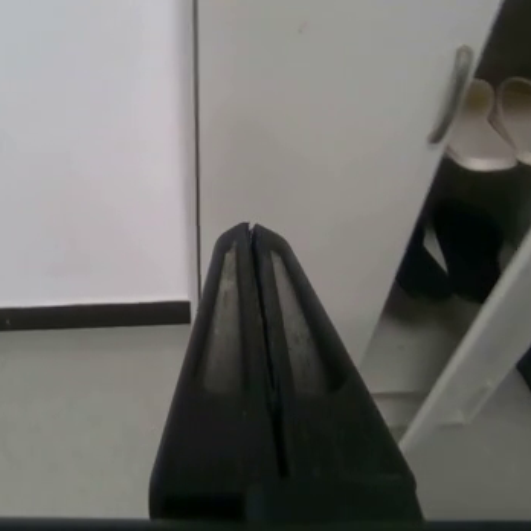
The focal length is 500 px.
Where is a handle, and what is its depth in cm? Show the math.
Position in the image: (464, 52)
Endpoints: (437, 142), (468, 48)
Span in pixels = √((468 - 437)² + (142 - 48)²) = 99 px
Real span ≈ 8.3 cm
Depth = focal length × real span / span in pixels = 500 × 8.3 / 99 = 41.9 cm
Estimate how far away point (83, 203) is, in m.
0.820
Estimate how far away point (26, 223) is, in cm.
84.1
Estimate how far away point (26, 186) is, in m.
0.789
